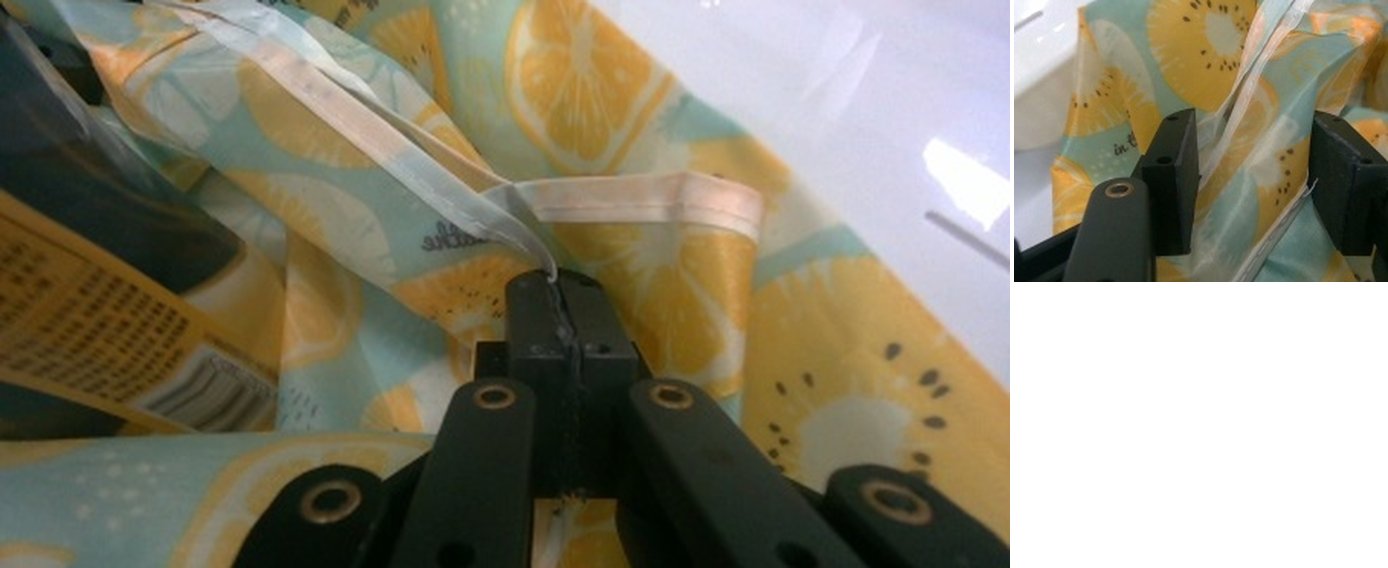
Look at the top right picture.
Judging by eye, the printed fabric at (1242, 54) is 110mm from the camera.
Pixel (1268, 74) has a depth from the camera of 102mm.
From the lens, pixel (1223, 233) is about 90mm away.
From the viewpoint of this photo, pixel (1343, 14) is 109mm away.
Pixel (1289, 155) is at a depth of 94mm.
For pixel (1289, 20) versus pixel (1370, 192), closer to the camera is pixel (1370, 192).
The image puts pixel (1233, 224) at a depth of 91mm.
